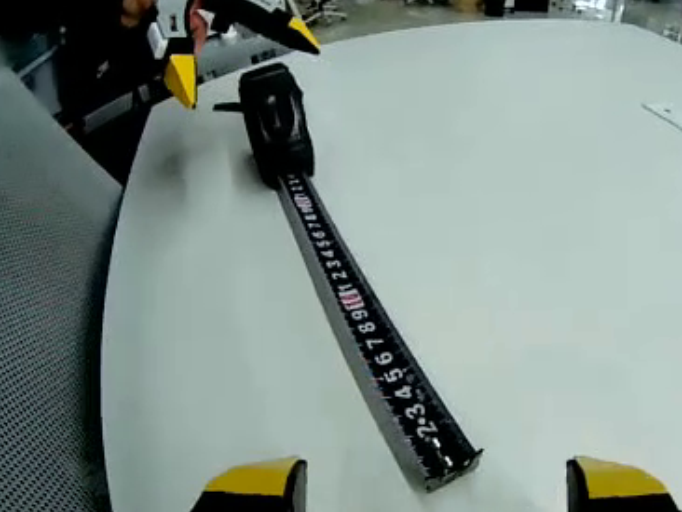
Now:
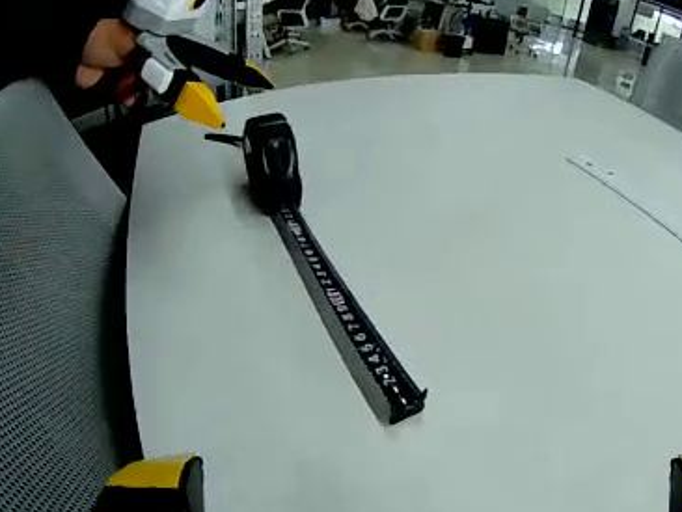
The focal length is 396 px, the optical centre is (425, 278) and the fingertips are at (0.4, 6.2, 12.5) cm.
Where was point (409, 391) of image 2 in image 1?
[456, 448]
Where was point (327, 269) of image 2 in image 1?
[341, 257]
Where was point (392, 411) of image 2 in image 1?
[429, 476]
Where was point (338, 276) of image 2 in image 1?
[355, 267]
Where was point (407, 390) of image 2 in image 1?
[453, 445]
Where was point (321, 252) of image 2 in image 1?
[335, 234]
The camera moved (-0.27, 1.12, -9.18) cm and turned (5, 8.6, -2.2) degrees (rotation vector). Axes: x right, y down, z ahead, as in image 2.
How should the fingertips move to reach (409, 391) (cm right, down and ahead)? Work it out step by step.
In image 1: (456, 448)
Lens distortion: small
Without the rotation = (456, 448) rotated by (-5, -8.6, 2.2) degrees = (389, 491)
Disparity in y = 491 - 391 = 100 px
Pixels from centre = 491 - 278 = 213 px
Depth = (focal length · move down - pixels from centre · move ahead) / disparity = (396 · 1.12 - 213 · (-9.18)) / 100 = (443.52 - (-1955.34)) / 100 = 2398.86 / 100 = 24.0 cm
Right of the camera ≈ -1.1 cm
Down from the camera ≈ 7.1 cm
From the fingertips = (right, down, depth) - fingertips = (-1.1, 7.1, 24.0) - (0.4, 6.2, 12.5) = (-1.5, 0.9, 11.5) cm
Is that point where the fingertips would close? no
